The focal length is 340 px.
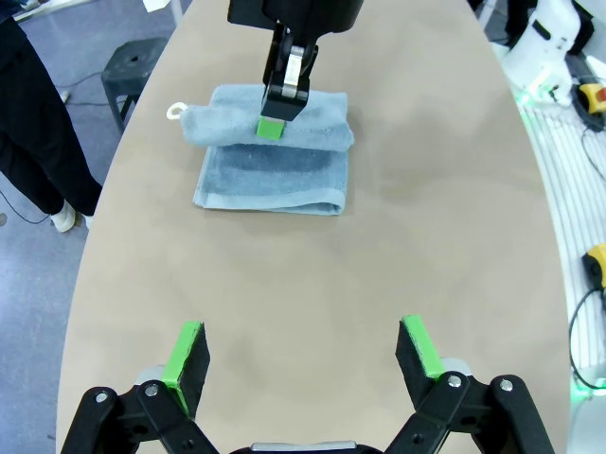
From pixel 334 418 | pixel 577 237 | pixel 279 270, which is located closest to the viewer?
pixel 334 418

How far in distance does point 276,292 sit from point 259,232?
6.8 cm

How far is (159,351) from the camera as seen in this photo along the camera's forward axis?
31.0 centimetres

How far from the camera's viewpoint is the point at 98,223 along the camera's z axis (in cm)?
36.2

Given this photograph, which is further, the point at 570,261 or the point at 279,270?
the point at 570,261

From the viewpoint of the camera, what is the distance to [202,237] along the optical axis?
0.360 metres

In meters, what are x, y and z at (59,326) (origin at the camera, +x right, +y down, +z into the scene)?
(-1.006, 0.390, 1.133)

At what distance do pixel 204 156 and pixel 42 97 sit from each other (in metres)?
0.712

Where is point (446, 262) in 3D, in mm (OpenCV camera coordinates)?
(159, 33, 358)

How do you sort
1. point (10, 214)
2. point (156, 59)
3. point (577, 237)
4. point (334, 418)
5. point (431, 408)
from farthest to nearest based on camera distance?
point (10, 214)
point (156, 59)
point (577, 237)
point (334, 418)
point (431, 408)

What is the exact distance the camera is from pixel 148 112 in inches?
16.95

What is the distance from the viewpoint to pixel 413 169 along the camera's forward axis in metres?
0.404

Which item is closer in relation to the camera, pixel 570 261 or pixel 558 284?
pixel 558 284

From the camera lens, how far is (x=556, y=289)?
0.347 metres

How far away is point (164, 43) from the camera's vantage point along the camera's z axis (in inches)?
45.96

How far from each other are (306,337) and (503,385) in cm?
25.1

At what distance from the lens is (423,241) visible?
0.366m

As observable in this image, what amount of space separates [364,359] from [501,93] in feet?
1.579

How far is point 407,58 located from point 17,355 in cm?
173.7

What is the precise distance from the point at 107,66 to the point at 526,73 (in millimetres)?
1445

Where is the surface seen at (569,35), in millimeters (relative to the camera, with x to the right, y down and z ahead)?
(582, -430, 489)

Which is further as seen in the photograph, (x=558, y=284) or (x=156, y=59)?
(x=156, y=59)

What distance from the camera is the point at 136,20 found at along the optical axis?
1.907m
